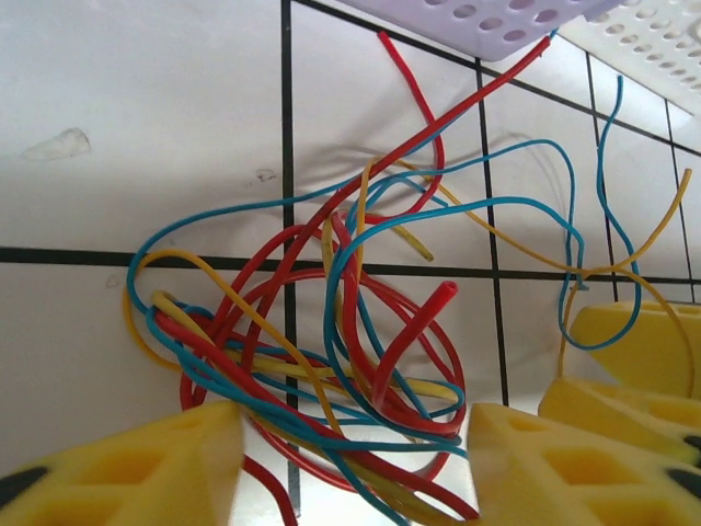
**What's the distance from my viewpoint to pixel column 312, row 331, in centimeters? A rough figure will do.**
Roughly 14 cm.

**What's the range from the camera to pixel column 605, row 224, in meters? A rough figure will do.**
Depth: 0.25 m.

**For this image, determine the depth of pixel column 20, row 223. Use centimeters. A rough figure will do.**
Estimated at 11 cm.

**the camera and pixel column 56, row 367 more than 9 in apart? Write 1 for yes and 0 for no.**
0

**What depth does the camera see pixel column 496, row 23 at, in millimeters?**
Looks like 177 mm.

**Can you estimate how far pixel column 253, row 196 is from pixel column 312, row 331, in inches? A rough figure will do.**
I'd say 2 in.

